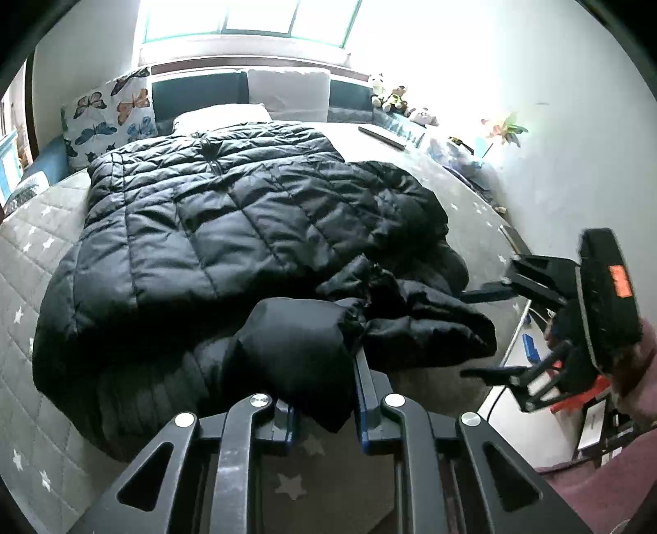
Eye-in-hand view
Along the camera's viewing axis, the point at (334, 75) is 1581 mm out.
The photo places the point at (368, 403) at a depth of 83 mm.
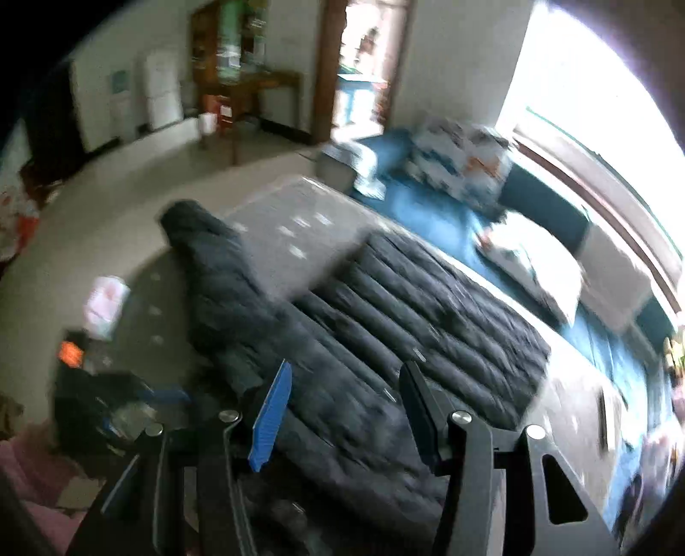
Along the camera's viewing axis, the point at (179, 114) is 2484 mm out.
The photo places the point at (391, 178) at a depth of 1492 mm.
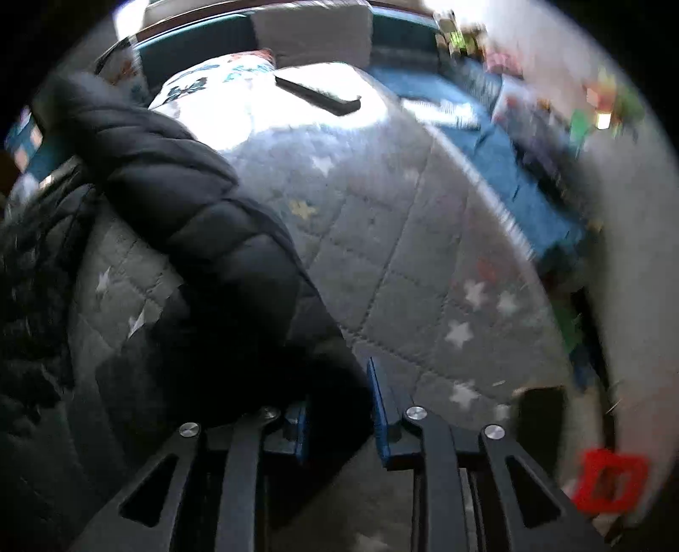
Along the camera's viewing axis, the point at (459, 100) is 885 mm out.
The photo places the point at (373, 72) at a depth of 970 mm.
